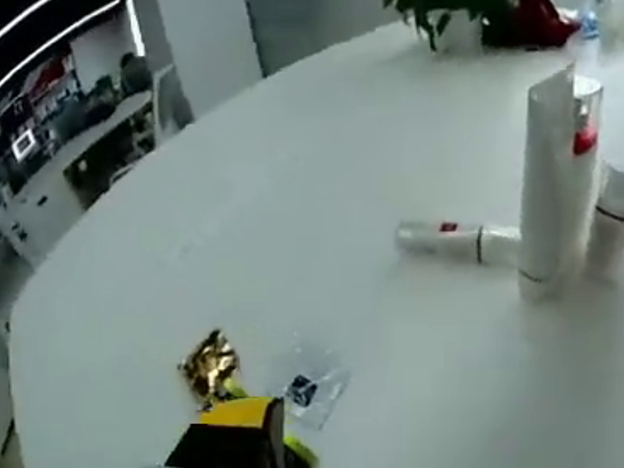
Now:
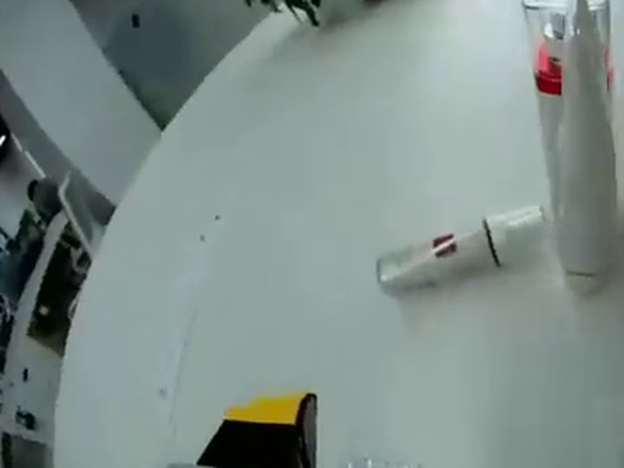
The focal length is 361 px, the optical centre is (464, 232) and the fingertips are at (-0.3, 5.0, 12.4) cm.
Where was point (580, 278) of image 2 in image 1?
[529, 282]
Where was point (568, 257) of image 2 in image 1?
[524, 258]
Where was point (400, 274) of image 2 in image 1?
[410, 237]
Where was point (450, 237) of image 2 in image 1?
[454, 226]
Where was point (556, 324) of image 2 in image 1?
[504, 315]
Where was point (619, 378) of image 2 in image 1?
[536, 370]
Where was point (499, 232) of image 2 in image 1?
[488, 235]
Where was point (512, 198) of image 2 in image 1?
[512, 222]
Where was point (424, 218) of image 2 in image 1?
[445, 208]
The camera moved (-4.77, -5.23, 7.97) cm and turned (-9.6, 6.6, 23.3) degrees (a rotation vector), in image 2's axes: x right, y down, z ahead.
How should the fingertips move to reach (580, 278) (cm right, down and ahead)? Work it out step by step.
Same point in image 1: (529, 282)
Lens distortion: small
Corrected for the turn = (529, 282) rotated by (9.6, -6.6, -23.3) degrees = (490, 202)
Parallax in x = 490 - 580 = -90 px
Pixels from centre = 490 - 464 = 26 px
Depth = (focal length · move right - pixels from centre · move ahead) / parallax = (361 · (-4.77) - 26 · 7.97) / (-90) = (-1721.97 - 207.22) / (-90) = -1929.19 / (-90) = 21.4 cm
Right of the camera ≈ 7.2 cm
Down from the camera ≈ 2.8 cm
From the fingertips = (right, down, depth) - fingertips = (7.2, 2.8, 21.4) - (-0.3, 5.0, 12.4) = (7.5, -2.2, 9.0) cm
Is that point where the fingertips would close? no
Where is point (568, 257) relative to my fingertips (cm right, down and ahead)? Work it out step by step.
Same point in image 1: (524, 258)
Lens distortion: small
Corrected for the turn = (524, 258) rotated by (9.6, -6.6, -23.3) degrees = (476, 182)
Parallax in x = 476 - 568 = -92 px
Pixels from centre = 476 - 464 = 12 px
Depth = (focal length · move right - pixels from centre · move ahead) / parallax = (361 · (-4.77) - 12 · 7.97) / (-92) = (-1721.97 - 95.64) / (-92) = -1817.61 / (-92) = 19.8 cm
Right of the camera ≈ 5.9 cm
Down from the camera ≈ 1.4 cm
From the fingertips = (right, down, depth) - fingertips = (5.9, 1.4, 19.8) - (-0.3, 5.0, 12.4) = (6.2, -3.6, 7.4) cm
Is that point where the fingertips would close? no
